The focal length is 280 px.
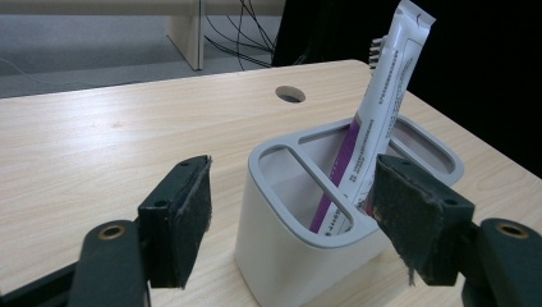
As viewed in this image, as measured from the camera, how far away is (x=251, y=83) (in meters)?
0.44

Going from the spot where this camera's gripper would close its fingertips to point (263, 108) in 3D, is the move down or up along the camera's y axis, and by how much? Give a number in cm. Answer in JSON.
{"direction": "up", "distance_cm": 7.1}

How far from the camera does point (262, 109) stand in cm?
39.8

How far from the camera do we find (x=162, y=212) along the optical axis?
0.214 feet

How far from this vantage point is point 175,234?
67 millimetres

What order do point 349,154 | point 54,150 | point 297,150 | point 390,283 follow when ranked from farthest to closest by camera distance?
1. point 54,150
2. point 390,283
3. point 349,154
4. point 297,150

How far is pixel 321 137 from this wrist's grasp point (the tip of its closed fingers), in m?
0.09

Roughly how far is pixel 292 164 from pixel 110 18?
7.645 feet

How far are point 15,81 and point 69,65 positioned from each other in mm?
248

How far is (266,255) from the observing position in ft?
0.54

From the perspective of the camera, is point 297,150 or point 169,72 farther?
point 169,72

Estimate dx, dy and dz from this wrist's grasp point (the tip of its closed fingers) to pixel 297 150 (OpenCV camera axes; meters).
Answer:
(0.006, -0.008, 0.059)

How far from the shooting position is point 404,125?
0.22m

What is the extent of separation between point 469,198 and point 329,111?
0.22m

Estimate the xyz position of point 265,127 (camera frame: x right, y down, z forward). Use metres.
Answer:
(-0.006, -0.034, 0.369)

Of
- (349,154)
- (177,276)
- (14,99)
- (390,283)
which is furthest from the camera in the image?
(14,99)

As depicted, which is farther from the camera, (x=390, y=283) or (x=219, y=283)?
(x=390, y=283)

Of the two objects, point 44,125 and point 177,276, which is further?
point 44,125

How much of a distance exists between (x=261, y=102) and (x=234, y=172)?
145mm

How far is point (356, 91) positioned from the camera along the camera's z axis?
500 mm

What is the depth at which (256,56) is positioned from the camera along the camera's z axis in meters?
1.88

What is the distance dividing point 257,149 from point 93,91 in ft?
0.98

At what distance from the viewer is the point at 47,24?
172.3 centimetres

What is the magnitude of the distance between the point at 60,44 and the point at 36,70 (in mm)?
322

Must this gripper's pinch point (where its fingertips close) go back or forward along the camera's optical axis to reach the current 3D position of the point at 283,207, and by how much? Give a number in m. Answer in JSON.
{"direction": "forward", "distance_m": 0.024}

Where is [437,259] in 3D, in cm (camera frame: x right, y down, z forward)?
(4.2, 2.7, 6.9)

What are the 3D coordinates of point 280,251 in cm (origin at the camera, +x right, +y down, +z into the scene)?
(0.6, 5.2, 14.7)
